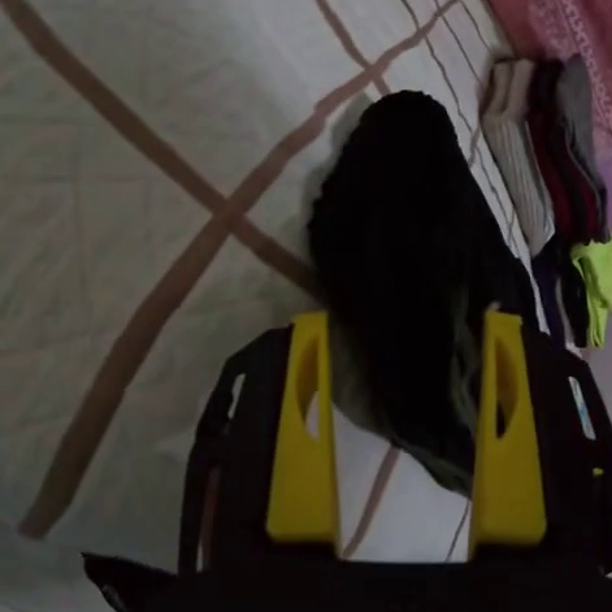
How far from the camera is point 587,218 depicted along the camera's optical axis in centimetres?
56.5

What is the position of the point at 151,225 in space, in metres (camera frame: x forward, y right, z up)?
(0.170, -0.076, 0.038)

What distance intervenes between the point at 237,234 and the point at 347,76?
0.188 meters

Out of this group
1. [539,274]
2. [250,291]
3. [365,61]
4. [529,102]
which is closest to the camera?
[250,291]

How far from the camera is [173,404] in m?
0.170

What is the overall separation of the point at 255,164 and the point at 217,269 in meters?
0.070

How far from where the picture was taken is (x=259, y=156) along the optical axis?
0.708 ft

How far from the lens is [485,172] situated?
1.736 feet

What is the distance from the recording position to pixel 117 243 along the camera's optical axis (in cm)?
15.8

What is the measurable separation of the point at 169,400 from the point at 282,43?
0.799 feet

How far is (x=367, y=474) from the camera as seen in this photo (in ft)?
0.858

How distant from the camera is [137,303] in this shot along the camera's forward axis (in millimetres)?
163

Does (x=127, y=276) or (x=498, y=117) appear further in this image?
(x=498, y=117)

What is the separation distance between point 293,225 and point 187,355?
0.104 m

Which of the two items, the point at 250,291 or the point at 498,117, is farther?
the point at 498,117

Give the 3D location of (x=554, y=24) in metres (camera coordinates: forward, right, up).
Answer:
(0.549, 0.513, 0.663)

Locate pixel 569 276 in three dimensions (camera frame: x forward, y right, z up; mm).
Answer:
(682, 592, 75)

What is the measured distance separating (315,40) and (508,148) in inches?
18.55

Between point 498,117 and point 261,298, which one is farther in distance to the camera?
point 498,117

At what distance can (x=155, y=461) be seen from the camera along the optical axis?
0.525 ft

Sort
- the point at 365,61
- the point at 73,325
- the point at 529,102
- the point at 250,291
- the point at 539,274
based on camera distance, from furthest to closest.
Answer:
the point at 539,274 > the point at 529,102 > the point at 365,61 > the point at 250,291 > the point at 73,325

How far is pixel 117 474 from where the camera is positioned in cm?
14.6

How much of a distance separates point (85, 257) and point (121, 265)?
17 mm
